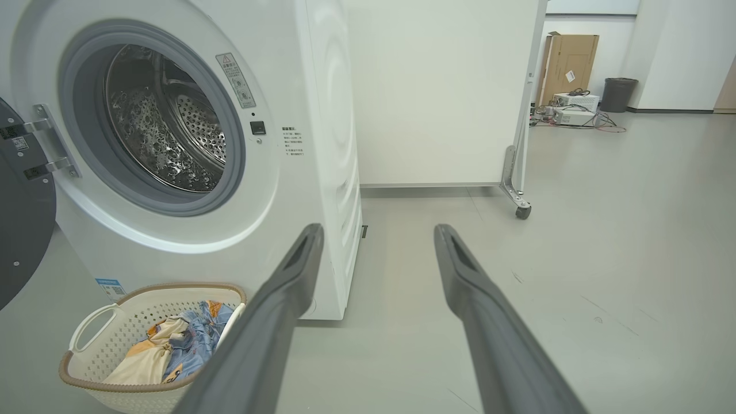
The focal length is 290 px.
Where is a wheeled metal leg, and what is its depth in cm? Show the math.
Location: (514, 194)
Edges: (505, 155), (521, 218)
Apparent span = sqrt((521 - 505)^2 + (218 - 155)^2) = 65 px
Physical span ≈ 25.0 cm
Distance = focal length * physical span / apparent span = 290 * 25.0 / 65 = 111.5 cm
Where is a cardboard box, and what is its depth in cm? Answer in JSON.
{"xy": [568, 48], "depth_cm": 242.2}
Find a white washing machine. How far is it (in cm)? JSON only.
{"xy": [190, 92], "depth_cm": 71.3}
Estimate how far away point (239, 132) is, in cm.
45.6
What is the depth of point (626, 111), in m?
2.494
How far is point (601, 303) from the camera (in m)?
0.678
